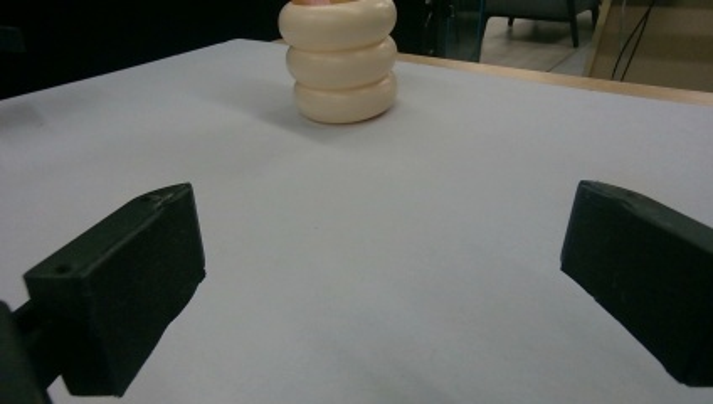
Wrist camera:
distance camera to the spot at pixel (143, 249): 3 inches.
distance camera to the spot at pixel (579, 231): 3 inches.
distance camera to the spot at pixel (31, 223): 10 inches.
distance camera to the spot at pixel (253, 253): 8 inches.
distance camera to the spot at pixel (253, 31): 39 inches.
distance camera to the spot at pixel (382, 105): 13 inches.
